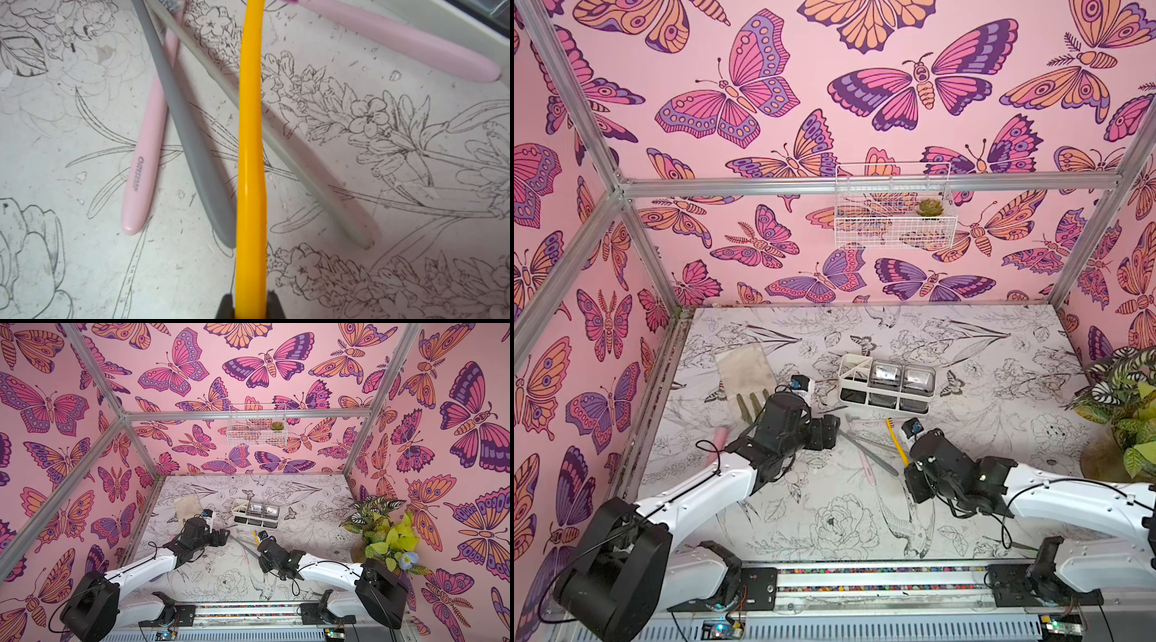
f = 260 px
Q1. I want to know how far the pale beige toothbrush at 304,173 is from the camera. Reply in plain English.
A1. From the lens, the pale beige toothbrush at 304,173 is about 5.8 in away.

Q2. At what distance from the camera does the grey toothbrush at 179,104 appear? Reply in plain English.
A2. Judging by eye, the grey toothbrush at 179,104 is 6.0 in from the camera.

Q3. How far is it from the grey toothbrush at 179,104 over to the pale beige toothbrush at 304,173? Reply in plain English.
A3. The actual distance between the grey toothbrush at 179,104 and the pale beige toothbrush at 304,173 is close to 3.1 in.

